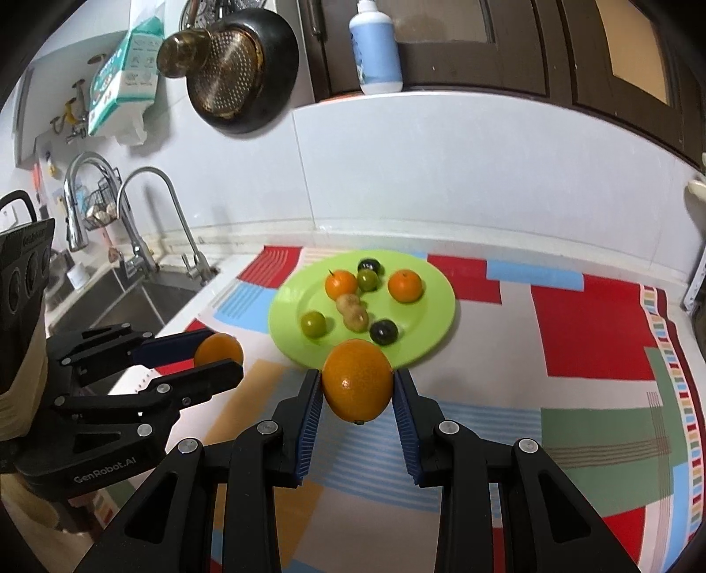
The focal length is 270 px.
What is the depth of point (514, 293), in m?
0.312
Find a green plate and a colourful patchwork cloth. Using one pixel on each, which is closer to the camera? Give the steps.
Green plate: pixel (425, 321), depth ≈ 28.2 cm
Colourful patchwork cloth: pixel (569, 361), depth ≈ 21.9 cm
Depths: 21.9 < 28.2
Closer to the camera: colourful patchwork cloth
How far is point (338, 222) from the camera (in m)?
0.416
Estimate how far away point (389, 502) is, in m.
0.157
